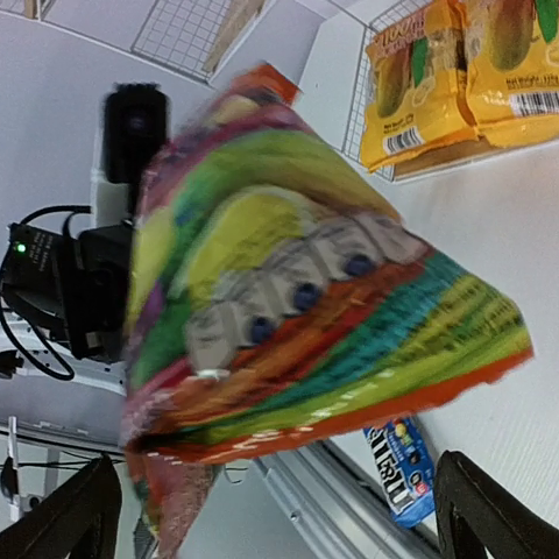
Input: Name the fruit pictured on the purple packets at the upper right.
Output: The packets at the upper right are yellow, not purple, and they appear to picture a mango.
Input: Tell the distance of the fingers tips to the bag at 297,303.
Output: around 6.1 cm
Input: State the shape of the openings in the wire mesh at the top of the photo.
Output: Small squares or rectangles
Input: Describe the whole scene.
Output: A blurry, multicolored package fills the middle of the view, with black robotic equipment and a cable to its left. Yellow packets sit at the upper right, and a small blue package lies on a pale surface below. Dark gripper parts show at the bottom edges.
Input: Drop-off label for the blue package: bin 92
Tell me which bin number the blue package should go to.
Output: The blue package should go to bin 92.
